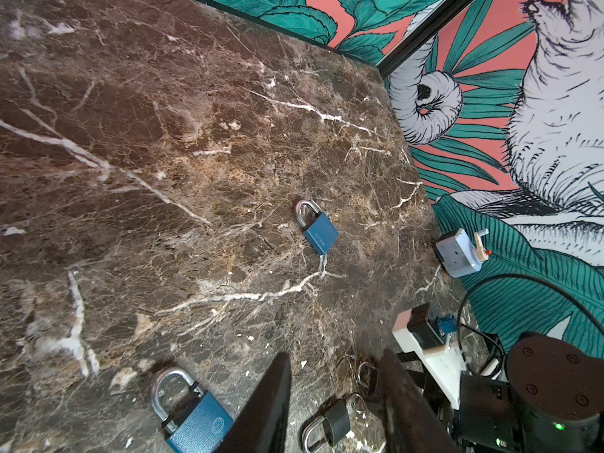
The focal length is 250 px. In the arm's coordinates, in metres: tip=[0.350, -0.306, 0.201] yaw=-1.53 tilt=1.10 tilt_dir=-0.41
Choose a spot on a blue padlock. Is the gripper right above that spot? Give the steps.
Blue padlock: pixel (197, 436)
Where the gripper would land: (190, 361)
Error right in the picture ≈ 0.013 m
Error up in the picture ≈ -0.049 m
Picture right, in the arm's axes = (cos(yaw), sin(yaw)) = (cos(-1.53), sin(-1.53)) = (0.041, -0.999)
Picture up, in the arm's axes = (-sin(yaw), cos(yaw)) = (0.999, 0.041)
Move = error right * picture right + error up * picture up = 0.013 * (0.041, -0.999) + (-0.049) * (0.999, 0.041) = (-0.048, -0.015) m
Target = tip + move = (0.350, -0.306) + (-0.048, -0.015) = (0.302, -0.321) m
Distance to move = sqrt((-0.048)^2 + (-0.015)^2) = 0.050 m
Lined up (within 0.02 m)? 0.050 >= 0.02, so no
